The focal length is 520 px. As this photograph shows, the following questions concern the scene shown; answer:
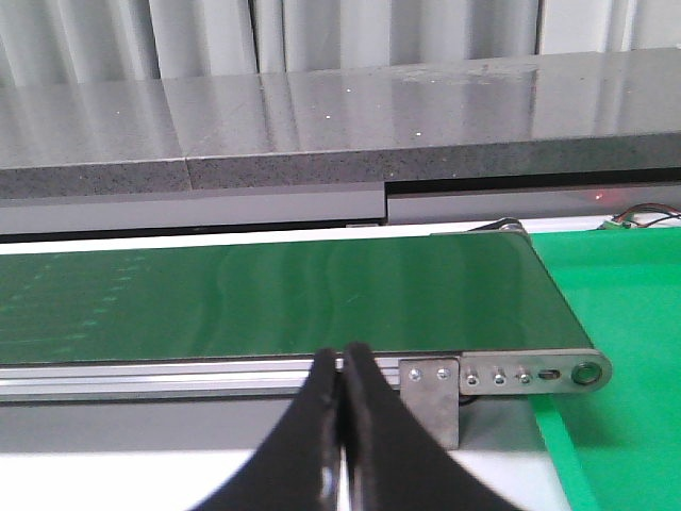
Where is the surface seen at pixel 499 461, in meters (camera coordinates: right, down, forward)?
(0.095, 0.128, 0.309)

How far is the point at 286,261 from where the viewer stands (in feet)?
1.315

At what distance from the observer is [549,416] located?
0.299 meters

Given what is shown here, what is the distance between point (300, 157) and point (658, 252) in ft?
1.169

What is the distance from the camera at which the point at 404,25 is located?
3.710 feet

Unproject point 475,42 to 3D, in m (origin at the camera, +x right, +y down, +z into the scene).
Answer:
(0.298, -0.434, 1.139)

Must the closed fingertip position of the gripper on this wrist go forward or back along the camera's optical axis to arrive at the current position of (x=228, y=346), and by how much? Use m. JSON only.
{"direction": "forward", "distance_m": 0.195}

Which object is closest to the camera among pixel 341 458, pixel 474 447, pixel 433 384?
pixel 341 458

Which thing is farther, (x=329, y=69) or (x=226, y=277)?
(x=329, y=69)

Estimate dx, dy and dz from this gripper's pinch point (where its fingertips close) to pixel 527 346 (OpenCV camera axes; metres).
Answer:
(0.102, 0.025, 0.175)

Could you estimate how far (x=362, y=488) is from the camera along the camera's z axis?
0.224 ft

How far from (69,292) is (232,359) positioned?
0.514ft

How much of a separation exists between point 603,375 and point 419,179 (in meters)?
0.320

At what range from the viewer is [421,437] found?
0.077m

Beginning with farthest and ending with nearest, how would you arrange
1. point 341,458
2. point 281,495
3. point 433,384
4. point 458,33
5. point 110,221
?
point 458,33, point 110,221, point 433,384, point 341,458, point 281,495

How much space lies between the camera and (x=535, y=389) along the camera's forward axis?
291mm

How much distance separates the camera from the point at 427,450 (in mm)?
73

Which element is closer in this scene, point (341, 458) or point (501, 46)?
point (341, 458)

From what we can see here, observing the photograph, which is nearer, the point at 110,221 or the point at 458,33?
the point at 110,221

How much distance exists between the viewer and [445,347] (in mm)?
296

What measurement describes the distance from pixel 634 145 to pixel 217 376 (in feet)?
1.572

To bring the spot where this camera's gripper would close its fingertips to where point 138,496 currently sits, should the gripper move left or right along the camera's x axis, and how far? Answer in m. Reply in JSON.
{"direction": "left", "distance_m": 0.117}

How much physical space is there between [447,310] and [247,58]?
0.977 m

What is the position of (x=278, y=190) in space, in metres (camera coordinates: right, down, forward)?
(-0.067, -0.060, 0.594)

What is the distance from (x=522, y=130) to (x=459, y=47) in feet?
2.061

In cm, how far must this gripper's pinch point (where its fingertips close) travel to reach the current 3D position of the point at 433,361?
18.5

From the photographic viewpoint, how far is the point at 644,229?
48.5 cm
